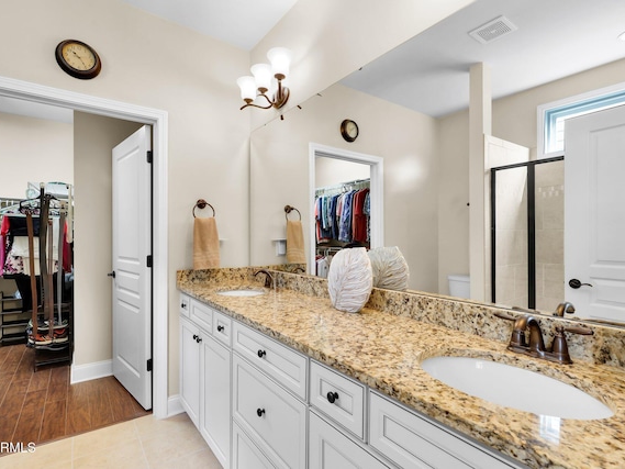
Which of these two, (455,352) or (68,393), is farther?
(68,393)

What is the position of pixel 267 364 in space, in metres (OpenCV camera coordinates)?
(-0.18, 0.50, 1.30)

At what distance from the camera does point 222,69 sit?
2.52 meters

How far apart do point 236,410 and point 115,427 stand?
1.17 metres

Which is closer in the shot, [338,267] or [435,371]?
[435,371]

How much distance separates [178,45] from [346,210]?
1688 mm

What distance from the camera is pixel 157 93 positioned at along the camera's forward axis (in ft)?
7.27

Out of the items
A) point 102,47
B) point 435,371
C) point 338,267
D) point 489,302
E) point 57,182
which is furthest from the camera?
point 57,182

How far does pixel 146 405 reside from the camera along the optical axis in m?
2.30

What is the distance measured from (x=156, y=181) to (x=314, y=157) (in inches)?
42.9

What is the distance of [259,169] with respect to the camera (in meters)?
2.55

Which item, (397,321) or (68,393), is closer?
(397,321)

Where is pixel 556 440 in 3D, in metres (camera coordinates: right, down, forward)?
(0.41, 0.35, 0.59)

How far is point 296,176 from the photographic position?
7.42ft

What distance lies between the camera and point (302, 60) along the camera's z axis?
2212 millimetres

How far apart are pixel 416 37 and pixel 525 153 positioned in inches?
29.9

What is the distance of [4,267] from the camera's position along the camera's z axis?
10.9ft

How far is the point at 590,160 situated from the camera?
940mm

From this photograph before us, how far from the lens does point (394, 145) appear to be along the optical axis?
1.58 m

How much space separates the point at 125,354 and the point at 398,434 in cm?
249

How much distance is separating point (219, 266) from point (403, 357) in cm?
172

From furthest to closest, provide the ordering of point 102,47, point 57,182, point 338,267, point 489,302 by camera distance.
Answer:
point 57,182 > point 102,47 > point 338,267 > point 489,302

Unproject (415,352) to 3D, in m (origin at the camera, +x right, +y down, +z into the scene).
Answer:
(0.31, 0.35, 1.03)
